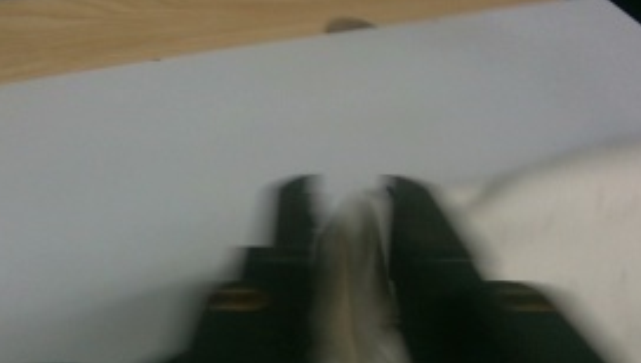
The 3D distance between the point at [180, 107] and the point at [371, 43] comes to 13.8 cm.
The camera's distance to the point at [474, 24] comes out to 38.1 cm.
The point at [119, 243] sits 19.8 cm from the camera.
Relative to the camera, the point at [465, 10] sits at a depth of 42.9 cm.
